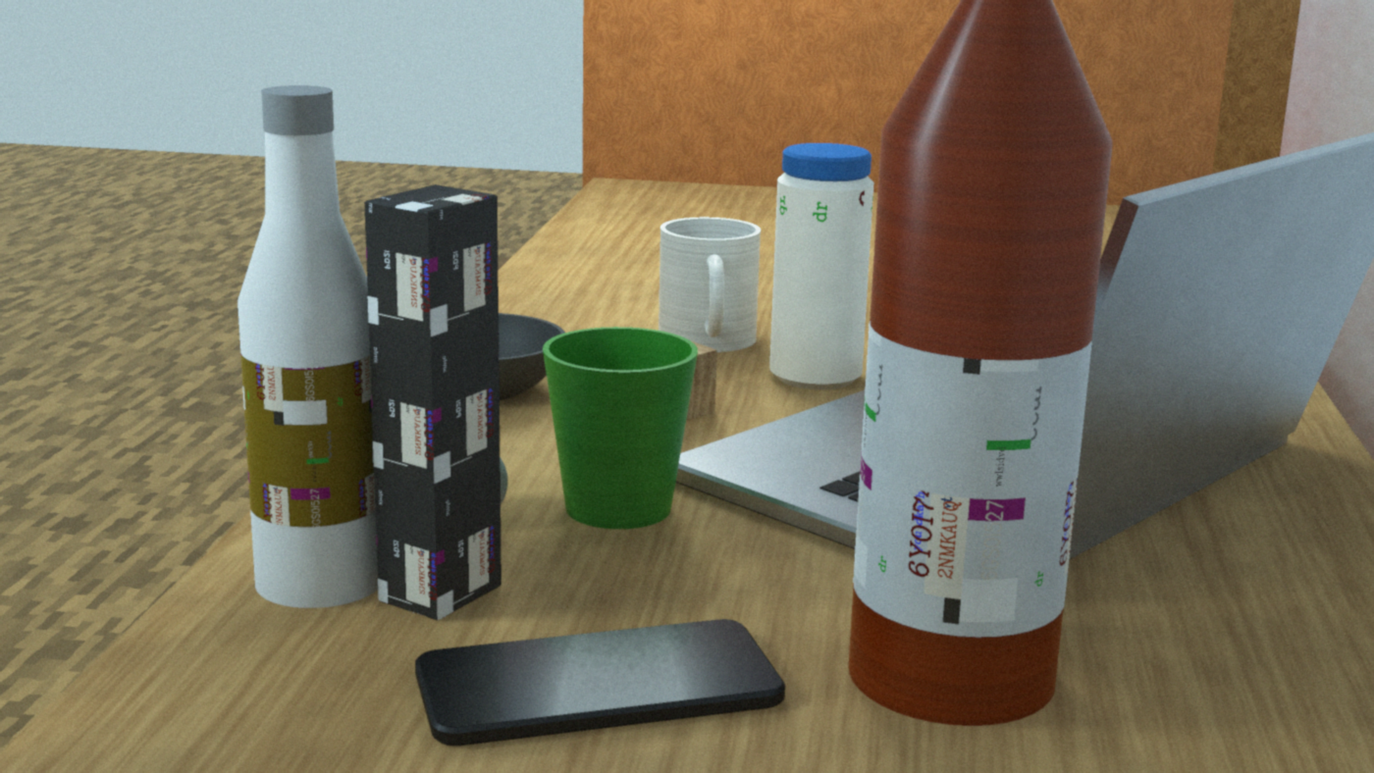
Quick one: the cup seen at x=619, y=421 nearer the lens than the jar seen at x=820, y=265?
yes
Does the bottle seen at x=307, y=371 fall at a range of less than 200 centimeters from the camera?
yes
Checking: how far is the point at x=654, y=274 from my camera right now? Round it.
136 centimeters
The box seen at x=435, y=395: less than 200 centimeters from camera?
yes
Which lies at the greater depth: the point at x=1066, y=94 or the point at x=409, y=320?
the point at x=409, y=320
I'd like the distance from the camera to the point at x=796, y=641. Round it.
74 centimeters
